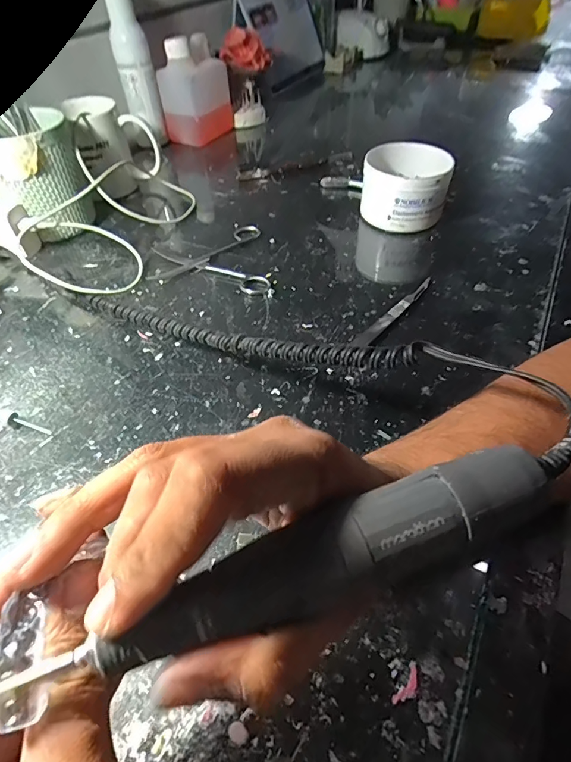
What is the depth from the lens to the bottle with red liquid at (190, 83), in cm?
65.3
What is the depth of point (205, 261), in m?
0.441
